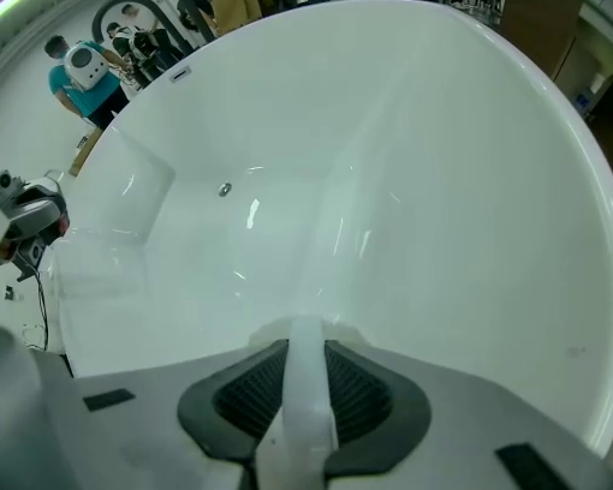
Q1. Estimate the distance between the camera and the spot at 303,311.
A) 47.3 cm
B) 25.2 cm
A1. A

Q2. Camera distance of the spot at 168,333?
A) 56.7 cm
B) 87.6 cm
A2. A

Q3. What's the camera's distance to the spot at 158,241?
A) 112.7 cm
B) 74.7 cm
A3. B

Q4. I'd like to know which is nearer the camera: the spot at 302,296 or the spot at 392,173.
A) the spot at 302,296
B) the spot at 392,173
A4. B

Q5. is the spot at 325,244 closer than 70 cm to the camera
A) No
B) Yes
A5. B

Q6. From the spot at 325,244, how far is the spot at 392,173?
A) 6.2 cm
B) 12.6 cm
C) 25.8 cm
D) 52.6 cm
A6. C

Q7. depth from camera for the spot at 293,169
A) 32.0 cm
B) 62.3 cm
C) 236.5 cm
D) 121.4 cm
A7. B

Q8. Can you measure the spot at 158,241 to the spot at 303,311?
A) 78.7 cm
B) 166.5 cm
A8. A

